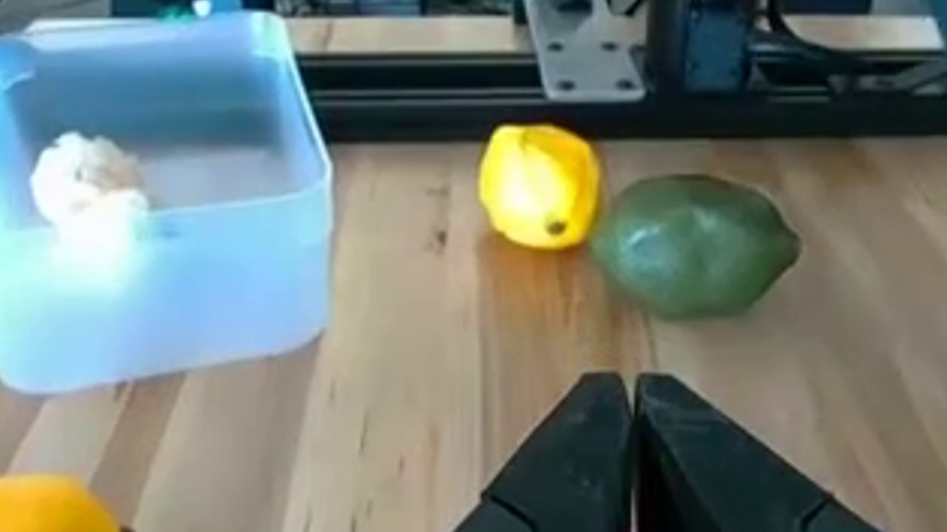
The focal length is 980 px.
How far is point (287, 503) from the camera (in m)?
0.288
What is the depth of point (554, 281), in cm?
39.0
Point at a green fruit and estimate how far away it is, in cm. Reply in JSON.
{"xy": [692, 244], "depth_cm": 34.8}
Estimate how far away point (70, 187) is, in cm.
37.4
